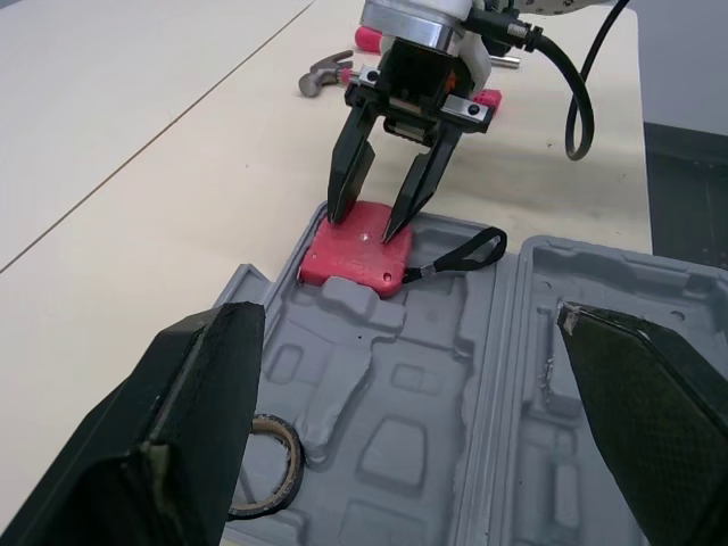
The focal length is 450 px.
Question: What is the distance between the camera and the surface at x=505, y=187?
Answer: 13.0 inches

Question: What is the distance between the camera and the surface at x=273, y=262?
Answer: 11.3 inches

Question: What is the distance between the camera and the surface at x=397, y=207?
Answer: 9.6 inches

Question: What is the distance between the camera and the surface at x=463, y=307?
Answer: 9.6 inches

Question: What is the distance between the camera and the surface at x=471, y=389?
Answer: 8.1 inches

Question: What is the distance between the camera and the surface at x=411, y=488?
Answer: 7.5 inches

